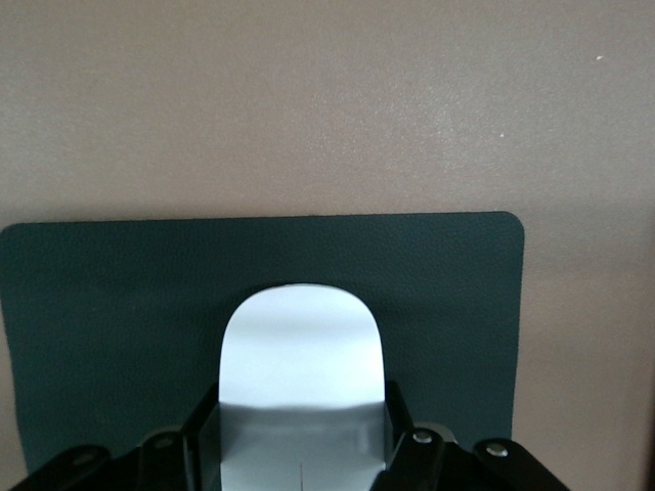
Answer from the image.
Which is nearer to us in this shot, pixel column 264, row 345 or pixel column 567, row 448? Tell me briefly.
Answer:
Pixel column 264, row 345 is the nearer one.
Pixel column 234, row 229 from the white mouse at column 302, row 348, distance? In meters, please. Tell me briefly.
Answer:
I get 0.051 metres.
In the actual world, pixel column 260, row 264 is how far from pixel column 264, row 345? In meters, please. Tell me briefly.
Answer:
I get 0.031 metres.
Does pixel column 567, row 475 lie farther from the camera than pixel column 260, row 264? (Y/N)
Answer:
Y
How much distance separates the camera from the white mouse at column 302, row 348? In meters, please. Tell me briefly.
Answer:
About 0.147 metres.
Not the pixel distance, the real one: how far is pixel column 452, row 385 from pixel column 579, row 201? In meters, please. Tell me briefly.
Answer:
The distance is about 0.094 metres.
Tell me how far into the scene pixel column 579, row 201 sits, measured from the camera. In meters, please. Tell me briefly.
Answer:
Its depth is about 0.162 metres.
